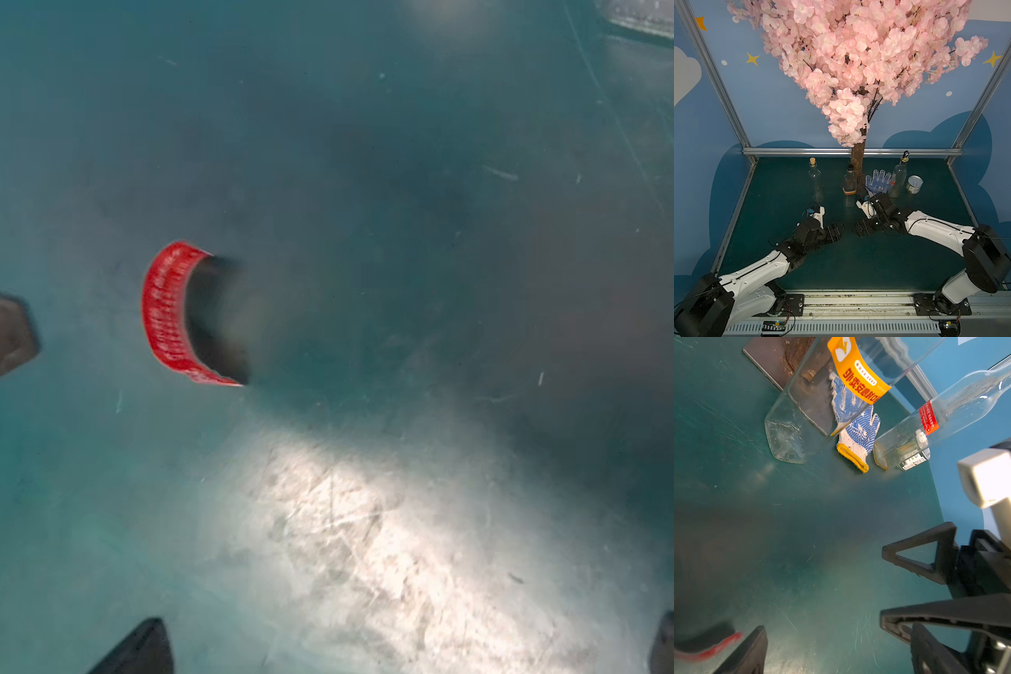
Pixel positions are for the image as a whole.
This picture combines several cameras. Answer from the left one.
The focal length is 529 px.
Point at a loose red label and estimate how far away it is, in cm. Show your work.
Position in the image: (179, 313)
Opposite edges: (167, 247), (198, 380)
Apparent span = sqrt((198 - 167)^2 + (380 - 247)^2) = 137 px
Physical span ≈ 5.1 cm
Depth = focal length * physical span / apparent span = 529 * 5.1 / 137 = 19.7 cm
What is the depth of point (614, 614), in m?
0.156
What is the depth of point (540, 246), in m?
0.171
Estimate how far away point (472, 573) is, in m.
0.172
